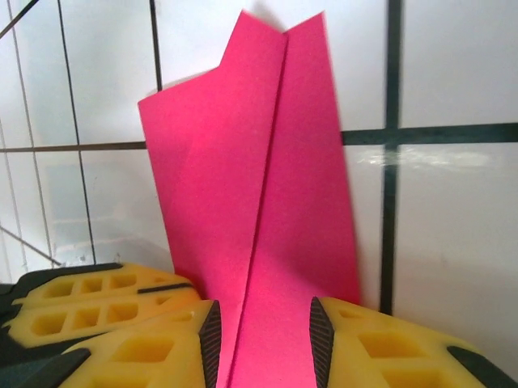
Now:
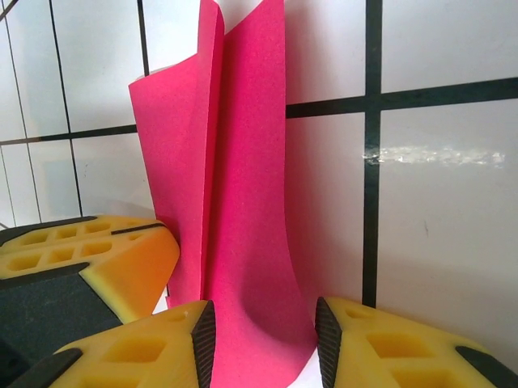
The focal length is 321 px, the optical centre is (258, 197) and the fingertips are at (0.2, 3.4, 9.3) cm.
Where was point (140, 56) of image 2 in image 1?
[153, 68]
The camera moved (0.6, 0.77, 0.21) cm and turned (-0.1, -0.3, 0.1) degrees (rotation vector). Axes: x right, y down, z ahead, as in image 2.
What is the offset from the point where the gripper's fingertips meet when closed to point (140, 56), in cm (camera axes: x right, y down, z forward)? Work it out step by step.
Match in image 1: (153, 68)
Lens distortion: small
Corrected for the turn = (153, 68) rotated by (0.1, 0.3, -0.1) degrees = (155, 68)
Disparity in x = 155 - 140 = 15 px
Pixels from centre = 155 - 258 = -103 px
Depth = (focal length × move right - pixels from centre × move ahead) / disparity = (321 × 0.6 - (-103) × 0.21) / 15 = (192.6 - (-21.63)) / 15 = 214.23 / 15 = 14.3 cm
Right of the camera = (x - centre x) × depth / focal length = (140 - 258) × 14.3 / 321 = -5.3 cm
Down from the camera = (y - centre y) × depth / focal length = (56 - 197) × 14.3 / 321 = -6.3 cm
From the fingertips = (right, down, depth) - fingertips = (-5.3, -6.3, 14.3) - (0.2, 3.4, 9.3) = (-5.5, -9.7, 5.0) cm
Is that point where the fingertips would close? no
